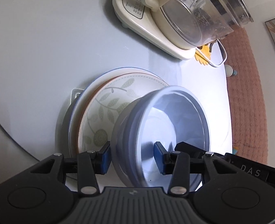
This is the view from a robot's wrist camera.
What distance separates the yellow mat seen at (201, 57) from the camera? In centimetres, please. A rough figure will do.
43 cm.

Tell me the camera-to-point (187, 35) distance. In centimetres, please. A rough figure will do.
26 cm.

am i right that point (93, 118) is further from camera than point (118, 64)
No.

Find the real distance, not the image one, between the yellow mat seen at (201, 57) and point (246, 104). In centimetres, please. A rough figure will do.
122 cm.

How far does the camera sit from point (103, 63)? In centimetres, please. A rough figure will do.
23 cm.

